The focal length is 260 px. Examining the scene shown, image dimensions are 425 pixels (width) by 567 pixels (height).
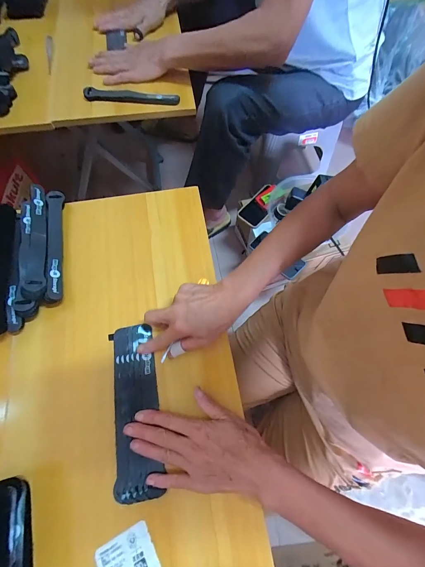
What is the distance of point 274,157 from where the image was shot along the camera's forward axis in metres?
0.953

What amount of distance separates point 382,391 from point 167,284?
29.4 cm

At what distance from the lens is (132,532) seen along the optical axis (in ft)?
0.946

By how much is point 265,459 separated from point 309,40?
2.707 ft

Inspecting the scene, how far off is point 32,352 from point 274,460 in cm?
34.1

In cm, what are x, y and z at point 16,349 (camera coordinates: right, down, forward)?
(-27.3, 9.2, 36.4)

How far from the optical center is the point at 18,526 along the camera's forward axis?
27.8cm

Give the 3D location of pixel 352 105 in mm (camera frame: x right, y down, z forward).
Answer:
(392, -497, 731)

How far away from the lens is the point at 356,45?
626mm

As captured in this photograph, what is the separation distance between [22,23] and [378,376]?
107.2cm

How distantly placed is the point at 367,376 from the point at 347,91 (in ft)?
2.461

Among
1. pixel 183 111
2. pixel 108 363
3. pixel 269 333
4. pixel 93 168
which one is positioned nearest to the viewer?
pixel 108 363

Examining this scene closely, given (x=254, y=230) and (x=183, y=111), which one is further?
(x=254, y=230)

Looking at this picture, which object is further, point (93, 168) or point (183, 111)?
point (93, 168)

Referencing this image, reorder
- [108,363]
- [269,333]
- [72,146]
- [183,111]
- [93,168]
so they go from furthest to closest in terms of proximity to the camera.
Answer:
[93,168] → [72,146] → [183,111] → [269,333] → [108,363]

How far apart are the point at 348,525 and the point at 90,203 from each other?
539mm

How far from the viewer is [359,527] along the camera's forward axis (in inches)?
9.48

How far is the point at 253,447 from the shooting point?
11.24 inches

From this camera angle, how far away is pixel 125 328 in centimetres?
37.2

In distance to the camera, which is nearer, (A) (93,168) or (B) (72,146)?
(B) (72,146)

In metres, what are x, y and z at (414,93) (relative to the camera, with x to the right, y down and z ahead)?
(0.150, -0.141, 0.195)

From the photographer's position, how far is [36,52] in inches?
27.84

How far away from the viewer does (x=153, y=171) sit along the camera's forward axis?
117.3 cm
